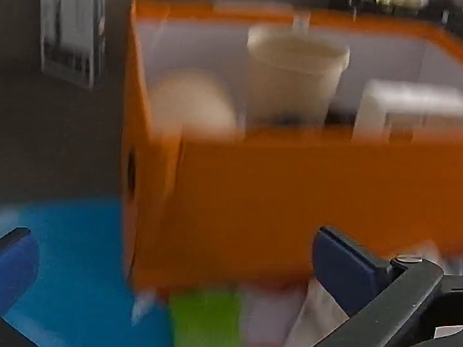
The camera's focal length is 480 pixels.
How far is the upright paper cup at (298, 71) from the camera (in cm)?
34.3
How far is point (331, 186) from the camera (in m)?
0.219
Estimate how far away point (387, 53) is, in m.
0.404
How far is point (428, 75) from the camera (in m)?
0.408
